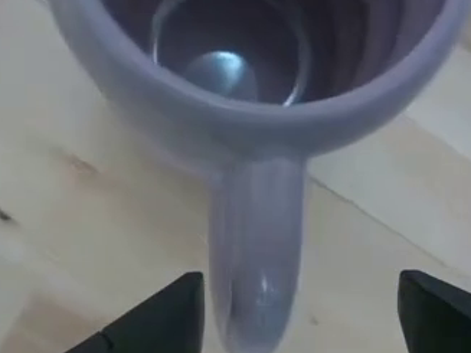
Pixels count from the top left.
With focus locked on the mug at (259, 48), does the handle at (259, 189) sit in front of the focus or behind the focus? in front of the focus
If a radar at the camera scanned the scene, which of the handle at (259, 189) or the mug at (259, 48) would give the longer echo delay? the mug
